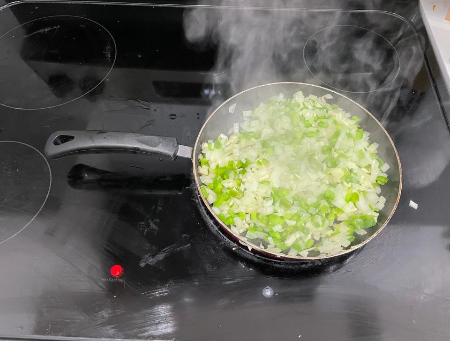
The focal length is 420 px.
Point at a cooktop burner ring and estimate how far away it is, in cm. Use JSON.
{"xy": [353, 58], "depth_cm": 66.8}
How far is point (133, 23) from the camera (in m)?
0.708
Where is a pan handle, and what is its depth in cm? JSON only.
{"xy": [113, 144], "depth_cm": 52.9}
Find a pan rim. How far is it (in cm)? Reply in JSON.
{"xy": [286, 255], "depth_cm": 47.3}
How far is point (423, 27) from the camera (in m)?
0.684
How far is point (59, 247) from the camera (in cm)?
52.0
